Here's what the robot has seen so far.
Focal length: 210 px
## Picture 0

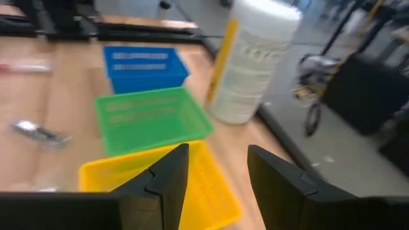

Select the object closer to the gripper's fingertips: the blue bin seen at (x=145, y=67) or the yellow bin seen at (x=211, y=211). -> the yellow bin
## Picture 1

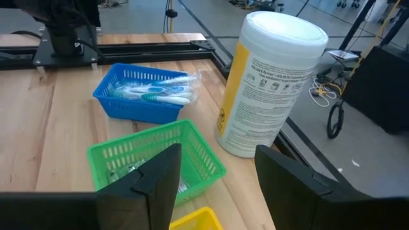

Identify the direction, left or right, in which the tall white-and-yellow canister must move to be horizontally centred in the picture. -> left
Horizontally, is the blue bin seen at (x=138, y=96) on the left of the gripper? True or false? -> true
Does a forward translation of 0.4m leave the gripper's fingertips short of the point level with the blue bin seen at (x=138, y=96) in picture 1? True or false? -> false
